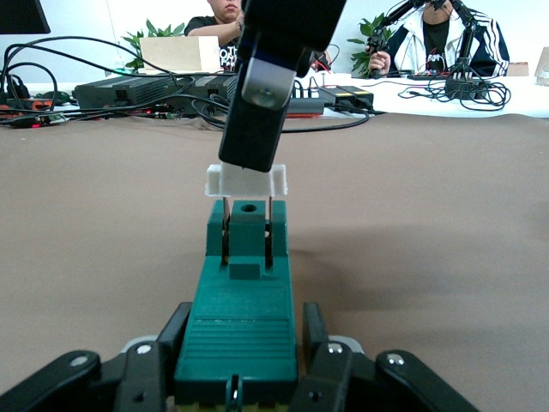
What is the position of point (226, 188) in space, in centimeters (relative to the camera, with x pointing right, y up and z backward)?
(-2.6, 1.1, -17.3)

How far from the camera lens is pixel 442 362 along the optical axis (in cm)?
15.1

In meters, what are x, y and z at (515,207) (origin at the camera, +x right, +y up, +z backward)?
(0.204, 0.002, -0.282)

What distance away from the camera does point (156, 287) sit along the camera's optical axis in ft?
0.658

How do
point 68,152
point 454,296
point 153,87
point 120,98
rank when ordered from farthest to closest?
point 153,87, point 120,98, point 68,152, point 454,296

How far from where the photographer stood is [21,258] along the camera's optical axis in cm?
22.9

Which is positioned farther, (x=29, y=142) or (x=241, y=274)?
(x=29, y=142)

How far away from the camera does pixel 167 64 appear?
105.5 centimetres

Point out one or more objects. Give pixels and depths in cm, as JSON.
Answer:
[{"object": "switch", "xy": [238, 318], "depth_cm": 13.4}]

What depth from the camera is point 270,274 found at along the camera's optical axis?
0.516ft

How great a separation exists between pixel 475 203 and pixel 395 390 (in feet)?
0.793

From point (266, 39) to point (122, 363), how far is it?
5.06 inches

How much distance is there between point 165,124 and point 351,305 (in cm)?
48.5

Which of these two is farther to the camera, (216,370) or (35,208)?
(35,208)

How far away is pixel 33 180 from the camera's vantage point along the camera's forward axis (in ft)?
1.166

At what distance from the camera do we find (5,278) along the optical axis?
0.690ft

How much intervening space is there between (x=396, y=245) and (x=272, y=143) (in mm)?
135

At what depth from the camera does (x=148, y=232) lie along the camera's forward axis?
0.845 feet
